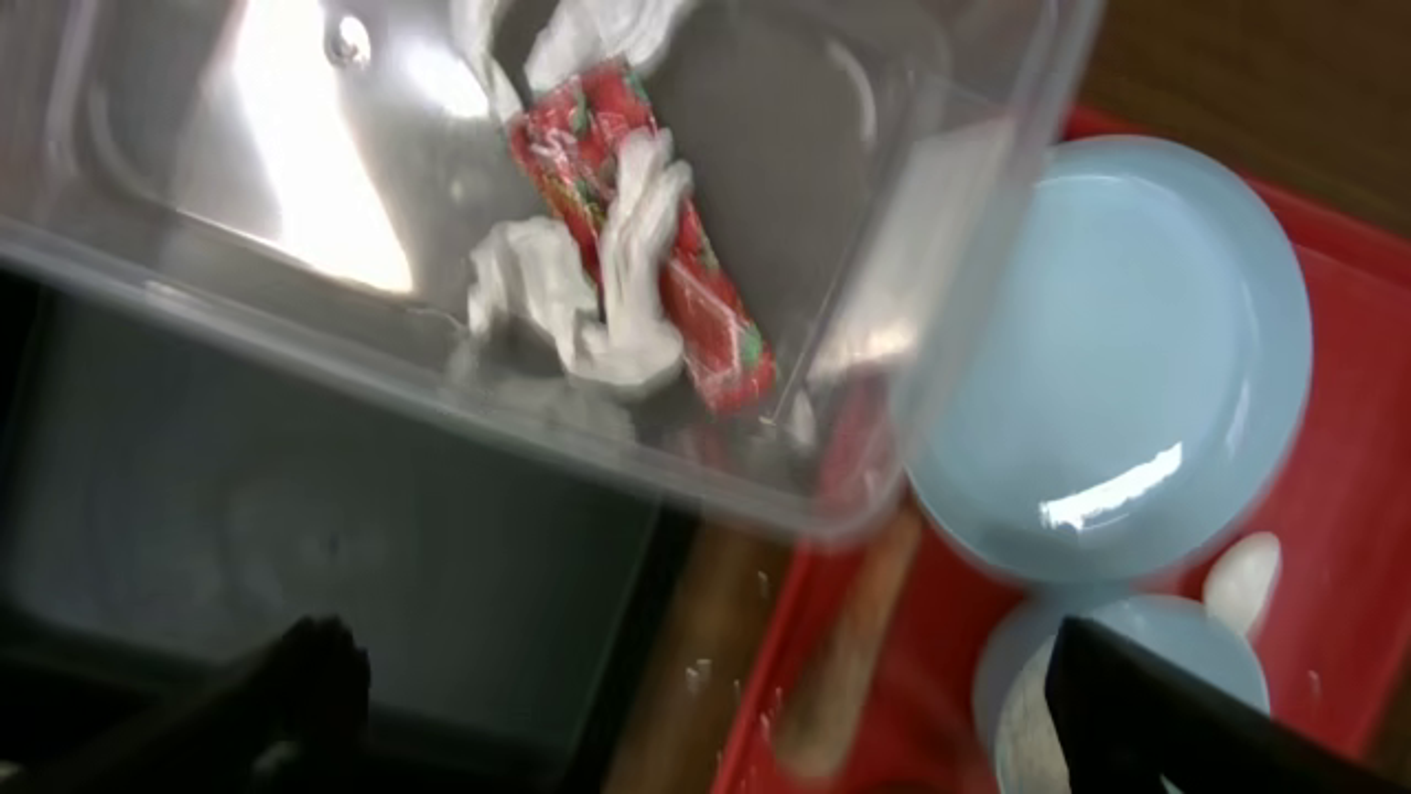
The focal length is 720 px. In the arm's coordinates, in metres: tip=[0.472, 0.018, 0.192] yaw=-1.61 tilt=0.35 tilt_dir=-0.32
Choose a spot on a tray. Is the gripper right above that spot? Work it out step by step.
Tray: pixel (1334, 636)
Spot straight below the gripper: (664, 478)
Offset right in the picture ≈ 0.332 m
Offset up in the picture ≈ -0.107 m
Picture right, in the arm's axes = (cos(yaw), sin(yaw)) = (cos(-1.61), sin(-1.61)) = (-0.039, -0.999)
Picture up, in the arm's axes = (-sin(yaw), cos(yaw)) = (0.999, -0.039)
Move = offset right × picture right + offset up × picture up = 0.332 × (-0.039, -0.999) + (-0.107) × (0.999, -0.039) = (-0.120, -0.327) m
New position = tip + move = (0.472, 0.018) + (-0.120, -0.327) = (0.352, -0.309) m
Length of the move = √((-0.120)² + (-0.327)²) = 0.348 m
Lined up (within 0.02 m)? 0.348 ≥ 0.02, so no
